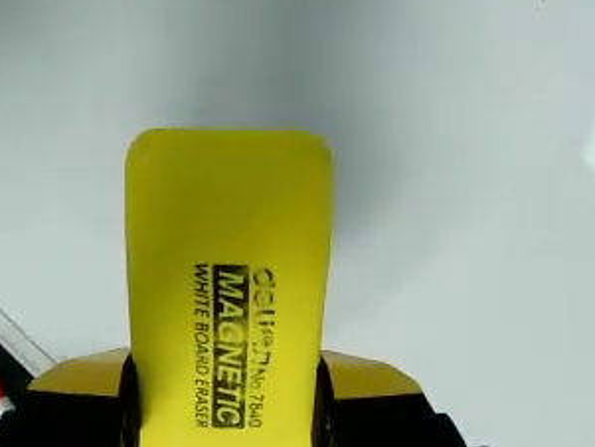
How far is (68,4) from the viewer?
0.542 feet

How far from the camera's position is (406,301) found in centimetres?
19.3

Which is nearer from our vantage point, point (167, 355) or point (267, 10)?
point (167, 355)

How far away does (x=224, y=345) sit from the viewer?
0.096m

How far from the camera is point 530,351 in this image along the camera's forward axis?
20.3 centimetres

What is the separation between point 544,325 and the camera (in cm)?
20.3

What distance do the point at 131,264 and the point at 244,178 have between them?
3.3 centimetres

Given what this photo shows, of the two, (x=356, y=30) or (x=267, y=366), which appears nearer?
(x=267, y=366)

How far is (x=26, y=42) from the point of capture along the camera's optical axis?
165 mm

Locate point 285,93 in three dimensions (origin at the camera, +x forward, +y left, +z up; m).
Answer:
(0.179, 0.004, 0.057)

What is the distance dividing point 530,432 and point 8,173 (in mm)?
335

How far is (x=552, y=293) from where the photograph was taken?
201mm

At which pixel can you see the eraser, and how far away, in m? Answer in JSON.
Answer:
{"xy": [230, 307], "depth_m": 0.096}

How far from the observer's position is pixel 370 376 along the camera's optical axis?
0.101m

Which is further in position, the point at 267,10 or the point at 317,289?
the point at 267,10

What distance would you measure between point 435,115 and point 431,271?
0.073 metres

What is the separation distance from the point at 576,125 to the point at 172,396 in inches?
9.27

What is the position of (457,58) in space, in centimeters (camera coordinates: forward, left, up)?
(18.5, -8.3, 7.8)
